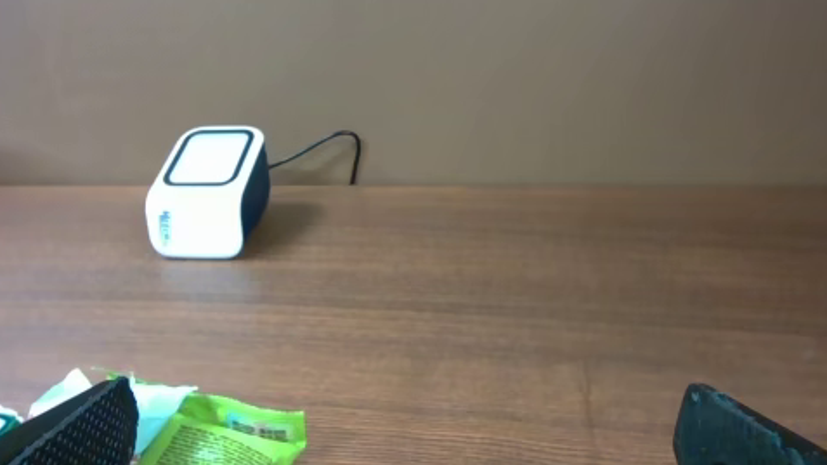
<question>left or right of the gripper, the green plastic packet?</question>
<answer>left</answer>
<question>Relative to the claw's center line in the wrist camera, how far up or down is the green plastic packet?</question>
<answer>0.148m down</answer>
<question>So how far away from us is the green plastic packet in this picture?</question>
<answer>0.265m</answer>
